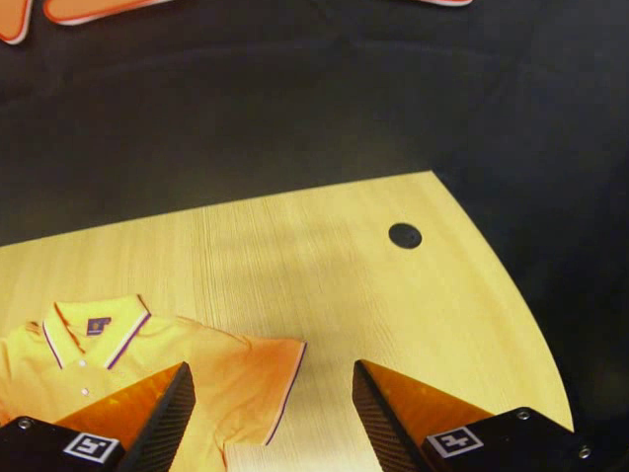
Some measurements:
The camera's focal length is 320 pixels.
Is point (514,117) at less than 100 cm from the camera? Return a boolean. true
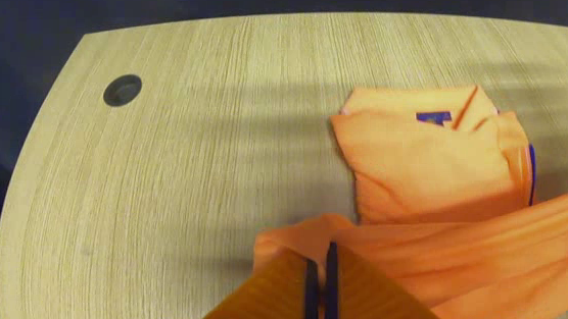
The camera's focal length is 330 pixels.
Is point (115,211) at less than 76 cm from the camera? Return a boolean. true
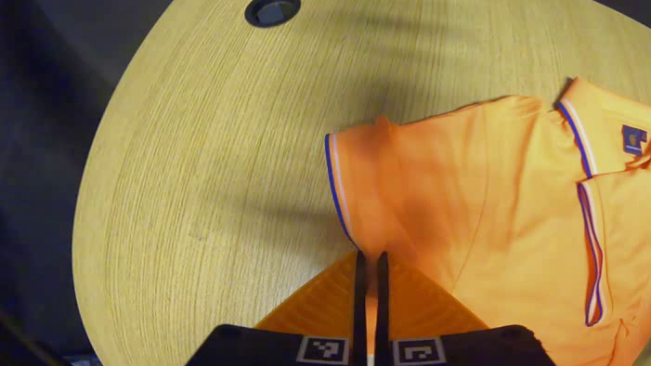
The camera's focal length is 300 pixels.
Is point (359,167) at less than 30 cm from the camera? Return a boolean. true
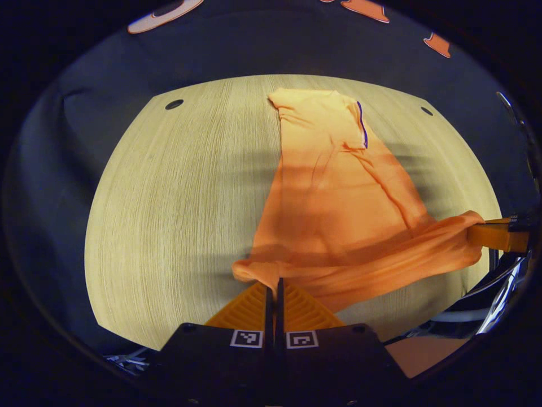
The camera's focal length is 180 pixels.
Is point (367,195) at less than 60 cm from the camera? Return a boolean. true
